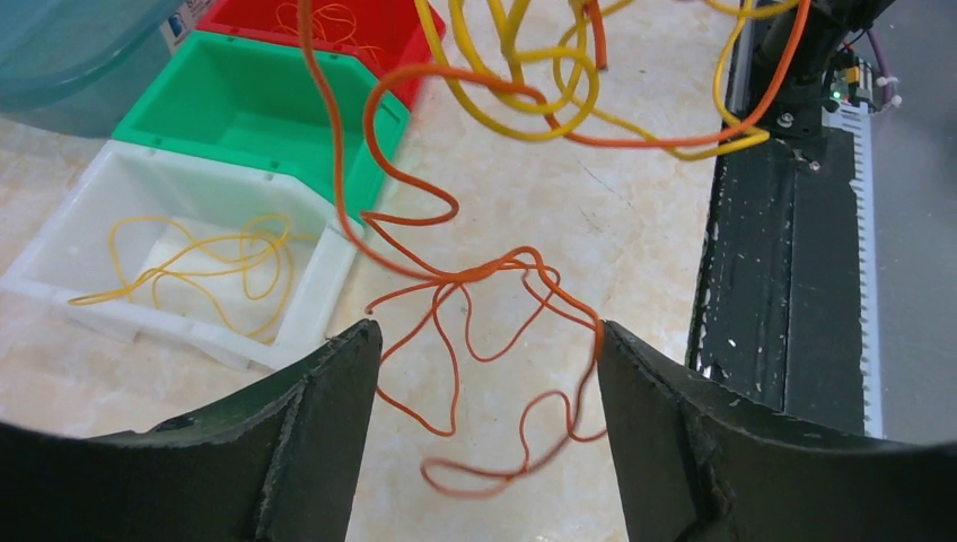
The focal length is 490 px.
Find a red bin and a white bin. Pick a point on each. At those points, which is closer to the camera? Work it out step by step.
Red bin: pixel (367, 28), depth ≈ 48.5 cm
White bin: pixel (210, 194), depth ≈ 35.8 cm
Compare the depths: 35.8 < 48.5
Closer to the camera: white bin
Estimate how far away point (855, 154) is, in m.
0.44
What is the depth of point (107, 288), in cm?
35.1
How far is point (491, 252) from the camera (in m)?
0.40
